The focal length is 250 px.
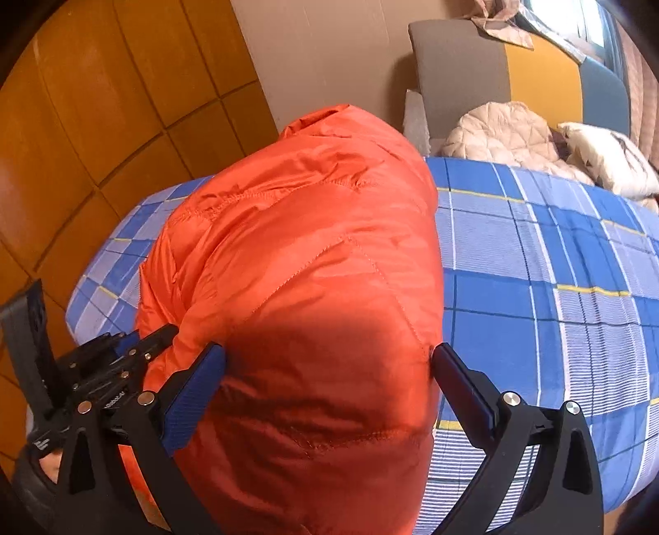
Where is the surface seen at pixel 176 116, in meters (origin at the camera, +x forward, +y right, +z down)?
(0.797, -0.664, -0.693)

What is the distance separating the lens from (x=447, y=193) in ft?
1.111

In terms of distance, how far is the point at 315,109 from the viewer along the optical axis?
4.172 feet

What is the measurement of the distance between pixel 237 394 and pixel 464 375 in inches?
3.84

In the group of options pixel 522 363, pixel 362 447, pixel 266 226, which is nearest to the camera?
pixel 362 447

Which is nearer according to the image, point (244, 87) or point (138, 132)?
point (138, 132)

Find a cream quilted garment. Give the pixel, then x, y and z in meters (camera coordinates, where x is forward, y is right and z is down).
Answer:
[503,132], at (0.580, 0.560, -0.464)

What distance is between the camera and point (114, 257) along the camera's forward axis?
517 millimetres

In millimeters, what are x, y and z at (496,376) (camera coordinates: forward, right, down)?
(175, 146, 88)

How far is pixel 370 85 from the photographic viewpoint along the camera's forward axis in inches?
41.67

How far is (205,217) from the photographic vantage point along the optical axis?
163mm

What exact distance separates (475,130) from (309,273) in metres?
0.799

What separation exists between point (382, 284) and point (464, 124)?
2.600 feet

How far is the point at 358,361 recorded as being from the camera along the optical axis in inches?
3.83

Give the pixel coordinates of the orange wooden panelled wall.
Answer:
(103, 103)

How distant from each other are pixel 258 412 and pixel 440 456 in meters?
0.149

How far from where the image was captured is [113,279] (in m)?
0.447

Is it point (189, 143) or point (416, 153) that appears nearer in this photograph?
point (416, 153)

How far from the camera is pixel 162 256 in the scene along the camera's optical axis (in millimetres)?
170
